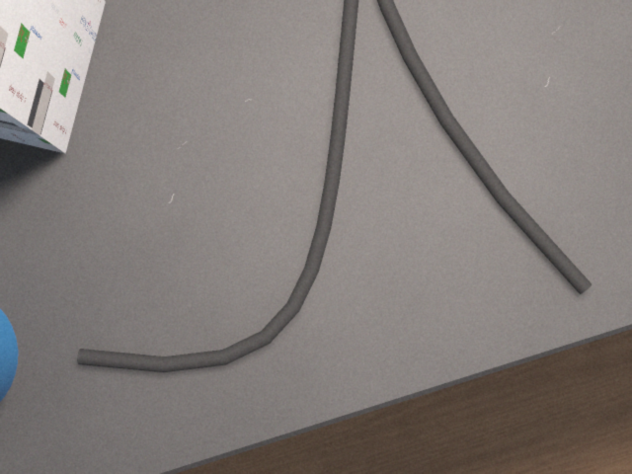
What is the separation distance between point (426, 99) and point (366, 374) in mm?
110

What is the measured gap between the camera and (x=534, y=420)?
39.99 inches

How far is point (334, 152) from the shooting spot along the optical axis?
0.382 metres

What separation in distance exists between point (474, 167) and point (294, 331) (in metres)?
0.094

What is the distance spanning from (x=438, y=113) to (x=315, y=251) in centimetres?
7.2

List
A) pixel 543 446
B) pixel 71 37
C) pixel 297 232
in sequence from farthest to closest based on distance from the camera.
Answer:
1. pixel 543 446
2. pixel 297 232
3. pixel 71 37

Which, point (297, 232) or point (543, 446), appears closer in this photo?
point (297, 232)

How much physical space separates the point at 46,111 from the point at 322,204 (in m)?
0.108

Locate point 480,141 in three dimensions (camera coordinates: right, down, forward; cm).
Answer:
(6.5, -3.8, 38.8)

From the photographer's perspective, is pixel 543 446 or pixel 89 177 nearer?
pixel 89 177

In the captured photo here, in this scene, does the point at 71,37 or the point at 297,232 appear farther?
the point at 297,232

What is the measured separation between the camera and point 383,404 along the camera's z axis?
1.244ft

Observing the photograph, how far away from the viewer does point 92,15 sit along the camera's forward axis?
1.245ft

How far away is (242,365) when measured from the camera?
0.380m

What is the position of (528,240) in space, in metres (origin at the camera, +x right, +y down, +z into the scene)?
(0.083, 0.001, 0.384)

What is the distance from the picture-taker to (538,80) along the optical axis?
390 millimetres

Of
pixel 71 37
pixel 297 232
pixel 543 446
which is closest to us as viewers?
pixel 71 37

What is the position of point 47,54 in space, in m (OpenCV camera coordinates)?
(-0.092, -0.063, 0.339)

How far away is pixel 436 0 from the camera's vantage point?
39.3cm

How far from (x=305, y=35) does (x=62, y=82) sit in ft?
0.317

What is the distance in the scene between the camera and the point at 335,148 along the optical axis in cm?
38.2

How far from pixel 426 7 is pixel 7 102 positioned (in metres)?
0.170

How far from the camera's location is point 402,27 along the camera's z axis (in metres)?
0.387
